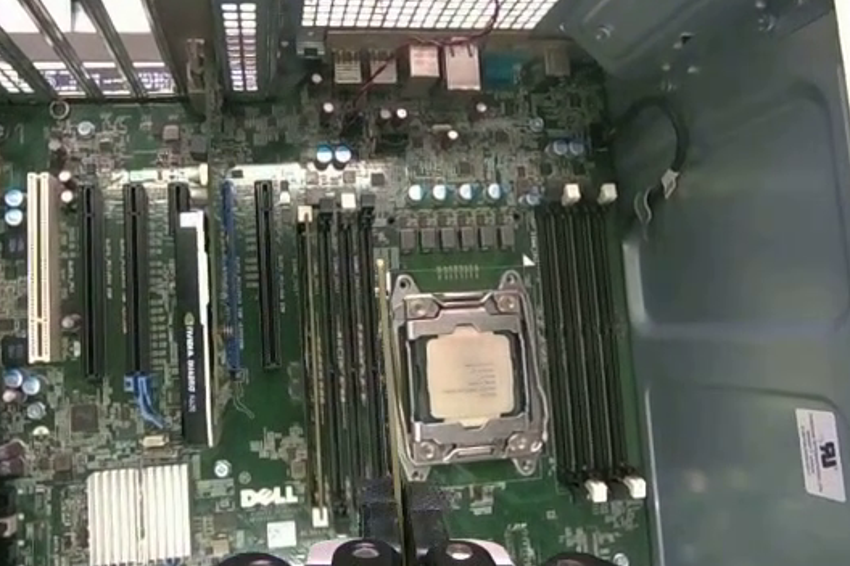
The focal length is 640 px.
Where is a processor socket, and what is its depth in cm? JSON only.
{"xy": [470, 406], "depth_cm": 31.2}
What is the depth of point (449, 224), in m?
0.327
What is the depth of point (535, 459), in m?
0.320
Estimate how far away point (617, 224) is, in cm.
34.0
